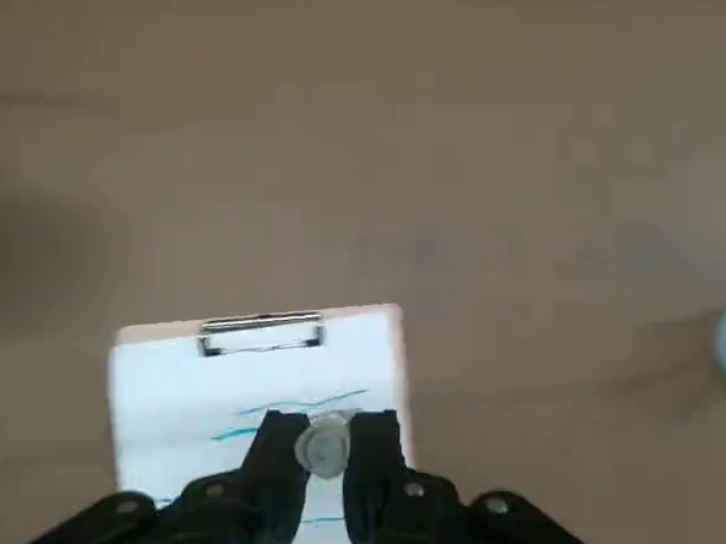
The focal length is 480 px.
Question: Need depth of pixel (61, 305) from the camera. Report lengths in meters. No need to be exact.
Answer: Approximately 0.36 m.

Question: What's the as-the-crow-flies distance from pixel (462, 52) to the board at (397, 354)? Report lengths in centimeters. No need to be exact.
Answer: 28 cm

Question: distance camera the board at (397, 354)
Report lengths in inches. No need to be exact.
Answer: The depth is 15 in.

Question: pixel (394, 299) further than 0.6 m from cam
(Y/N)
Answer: N

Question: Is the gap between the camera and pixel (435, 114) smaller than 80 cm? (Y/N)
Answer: Y

